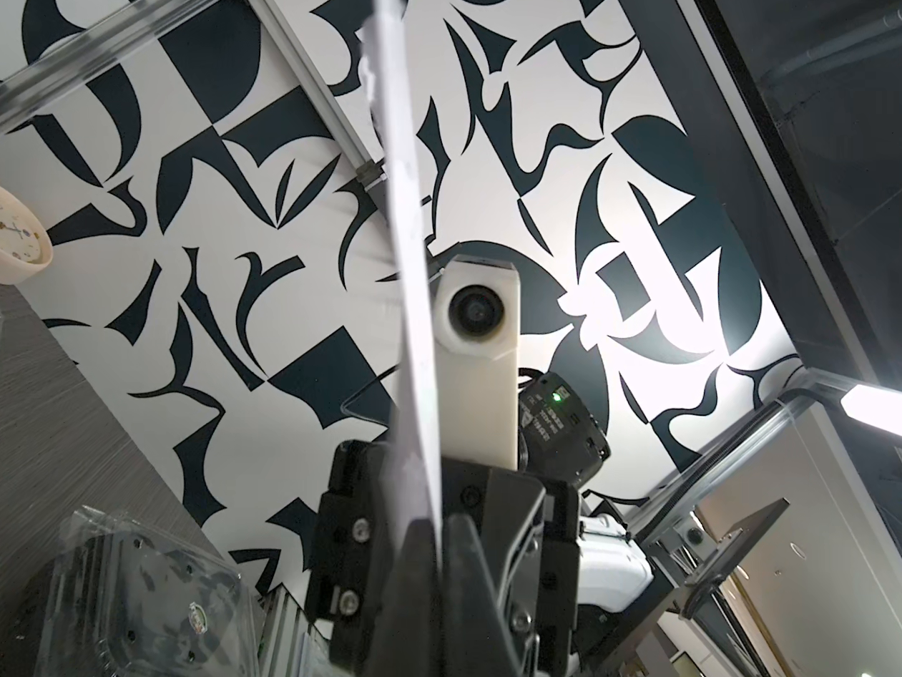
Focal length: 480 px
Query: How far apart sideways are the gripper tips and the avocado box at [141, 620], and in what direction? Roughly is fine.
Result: Left by 22 centimeters.
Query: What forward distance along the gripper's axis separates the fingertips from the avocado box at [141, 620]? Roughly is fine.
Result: 16 centimeters.
